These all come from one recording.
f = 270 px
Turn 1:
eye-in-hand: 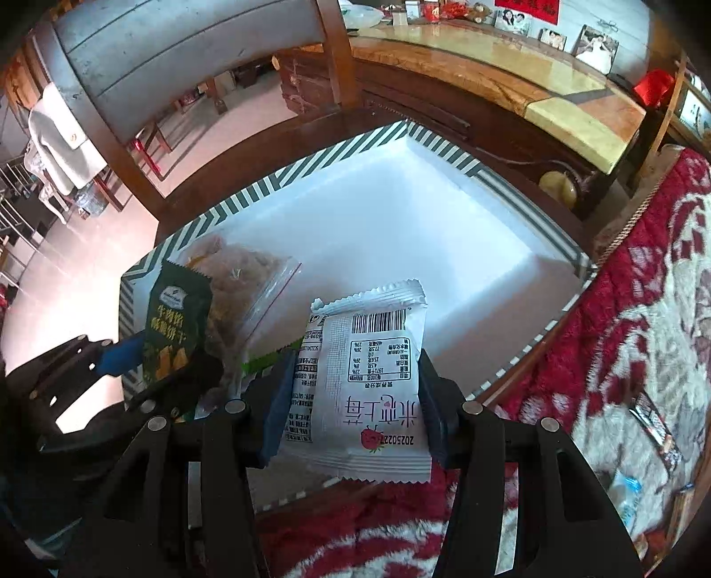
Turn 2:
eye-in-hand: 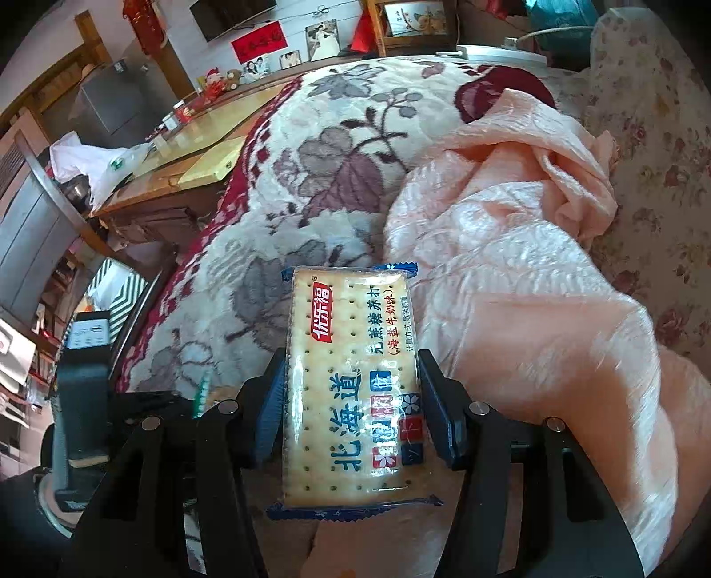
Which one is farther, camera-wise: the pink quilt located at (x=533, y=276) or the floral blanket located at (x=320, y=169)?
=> floral blanket
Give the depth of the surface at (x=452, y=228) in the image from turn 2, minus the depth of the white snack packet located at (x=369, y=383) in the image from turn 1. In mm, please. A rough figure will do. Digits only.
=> 82
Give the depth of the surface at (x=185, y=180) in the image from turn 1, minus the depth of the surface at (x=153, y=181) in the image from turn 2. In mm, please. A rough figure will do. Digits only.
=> -331
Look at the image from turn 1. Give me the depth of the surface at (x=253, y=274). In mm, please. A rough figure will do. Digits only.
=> 178
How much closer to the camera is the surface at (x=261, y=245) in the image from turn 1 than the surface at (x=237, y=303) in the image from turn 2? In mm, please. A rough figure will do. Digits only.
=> 55
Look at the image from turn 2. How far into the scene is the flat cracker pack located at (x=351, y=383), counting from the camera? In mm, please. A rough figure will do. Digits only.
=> 101
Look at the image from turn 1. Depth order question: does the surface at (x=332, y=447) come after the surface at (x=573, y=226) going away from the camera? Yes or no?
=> No
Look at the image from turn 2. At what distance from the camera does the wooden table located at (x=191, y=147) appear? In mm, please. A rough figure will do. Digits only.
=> 688
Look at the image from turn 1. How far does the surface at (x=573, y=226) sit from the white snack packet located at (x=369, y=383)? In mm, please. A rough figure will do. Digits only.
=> 239
